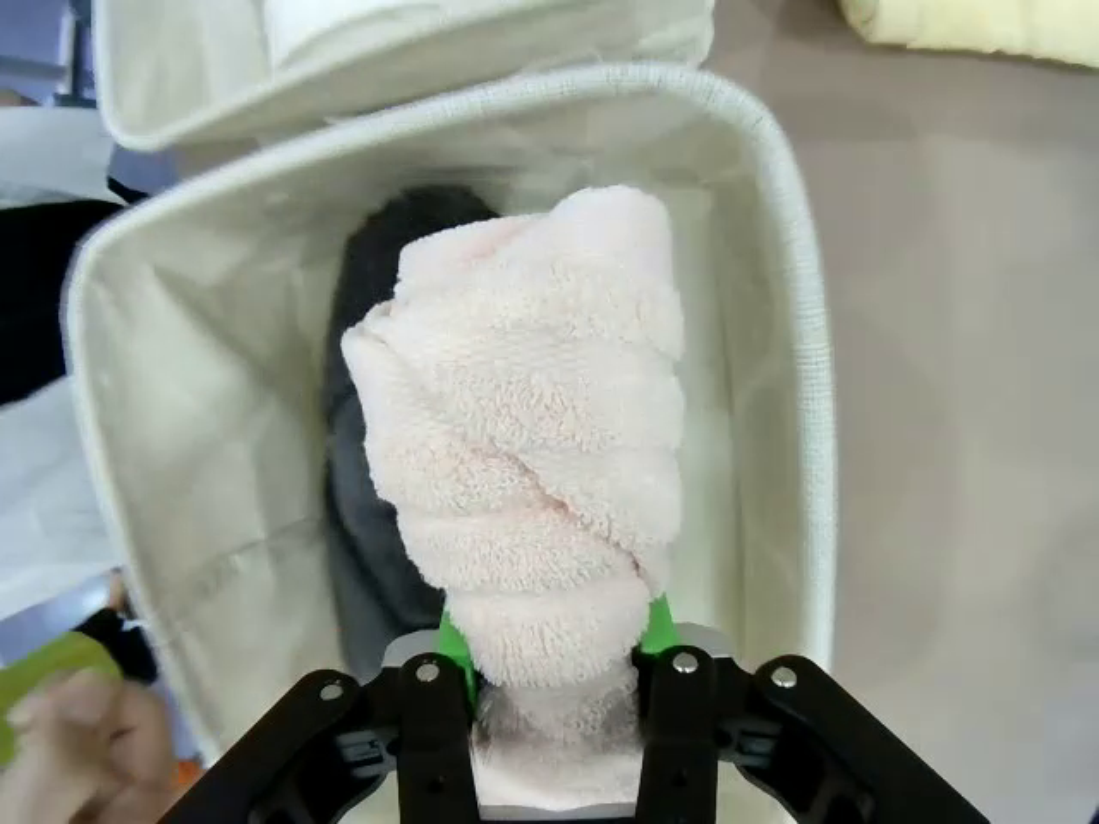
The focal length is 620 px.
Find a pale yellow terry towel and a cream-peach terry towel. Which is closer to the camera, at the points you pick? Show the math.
Pale yellow terry towel: at (929, 30), depth ≈ 17.1 cm
Cream-peach terry towel: at (512, 373), depth ≈ 10.5 cm
Compare the depths: 10.5 < 17.1
Closer: cream-peach terry towel
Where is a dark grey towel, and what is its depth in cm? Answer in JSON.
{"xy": [383, 599], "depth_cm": 23.8}
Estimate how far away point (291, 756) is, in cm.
8.2
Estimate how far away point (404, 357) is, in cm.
11.0
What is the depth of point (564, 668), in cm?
10.8
